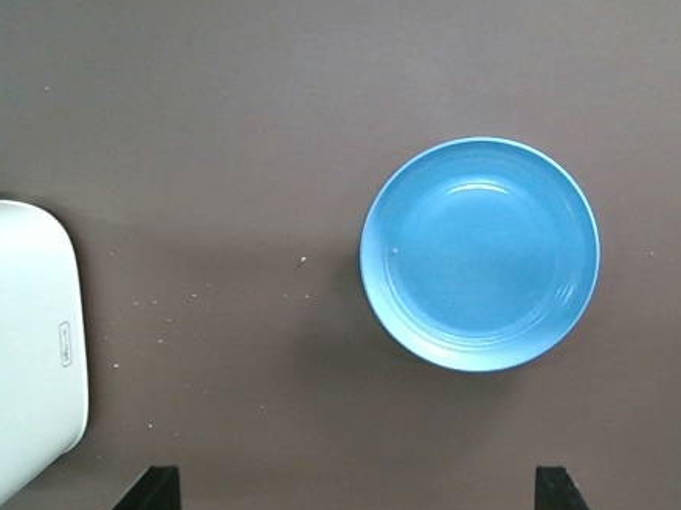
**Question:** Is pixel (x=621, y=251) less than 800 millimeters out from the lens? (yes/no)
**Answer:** yes

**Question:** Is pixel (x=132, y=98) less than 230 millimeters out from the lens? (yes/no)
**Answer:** no

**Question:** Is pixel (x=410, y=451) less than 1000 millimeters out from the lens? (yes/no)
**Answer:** yes

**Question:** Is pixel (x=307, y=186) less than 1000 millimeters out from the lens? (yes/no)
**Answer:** yes

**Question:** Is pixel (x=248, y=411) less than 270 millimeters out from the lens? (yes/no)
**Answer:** no

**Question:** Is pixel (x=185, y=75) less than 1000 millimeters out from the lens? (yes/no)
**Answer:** yes

